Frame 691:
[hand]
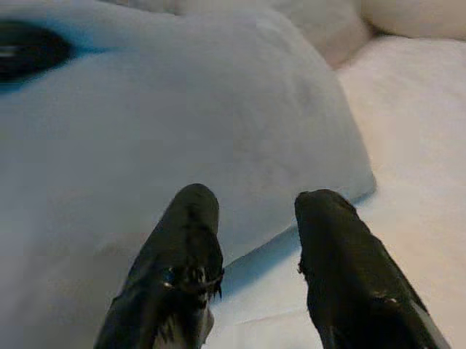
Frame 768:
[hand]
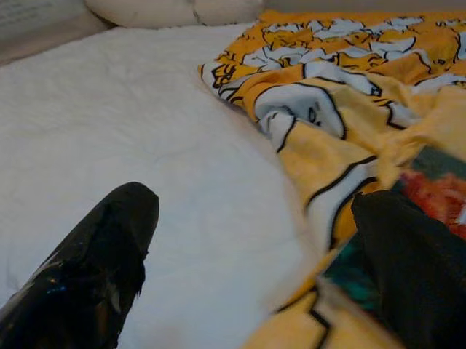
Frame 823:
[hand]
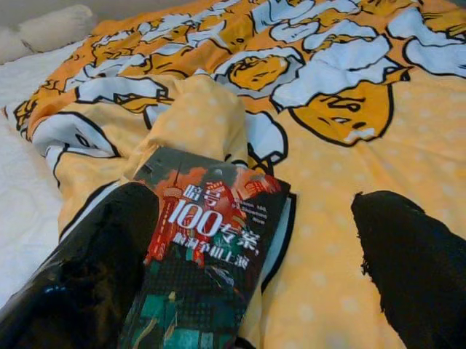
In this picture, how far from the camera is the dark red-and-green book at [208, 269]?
0.218 metres

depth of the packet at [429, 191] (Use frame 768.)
0.260 metres

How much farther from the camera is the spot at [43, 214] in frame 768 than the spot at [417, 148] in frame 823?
0.085 metres

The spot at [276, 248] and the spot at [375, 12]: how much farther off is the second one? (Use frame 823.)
0.327 metres

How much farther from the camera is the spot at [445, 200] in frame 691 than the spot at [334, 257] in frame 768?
0.112 metres

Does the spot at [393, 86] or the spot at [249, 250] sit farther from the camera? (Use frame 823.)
The spot at [393, 86]

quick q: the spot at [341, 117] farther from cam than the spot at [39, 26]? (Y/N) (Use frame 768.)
N

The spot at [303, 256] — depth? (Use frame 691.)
0.079 metres

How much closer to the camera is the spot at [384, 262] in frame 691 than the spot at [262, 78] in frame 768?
0.403 metres

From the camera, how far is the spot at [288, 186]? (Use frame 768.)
0.360 metres

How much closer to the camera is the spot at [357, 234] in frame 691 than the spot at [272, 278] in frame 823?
0.164 metres

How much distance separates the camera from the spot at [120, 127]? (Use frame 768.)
0.541 metres

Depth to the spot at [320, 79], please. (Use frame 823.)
0.425 metres

